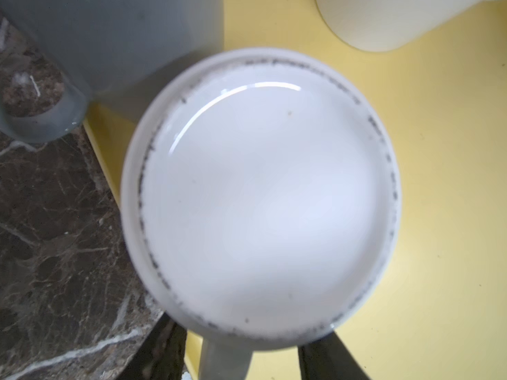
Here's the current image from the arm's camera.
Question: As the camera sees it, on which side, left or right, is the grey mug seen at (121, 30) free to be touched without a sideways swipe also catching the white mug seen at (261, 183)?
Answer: Left

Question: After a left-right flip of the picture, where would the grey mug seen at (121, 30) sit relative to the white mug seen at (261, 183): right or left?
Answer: Right

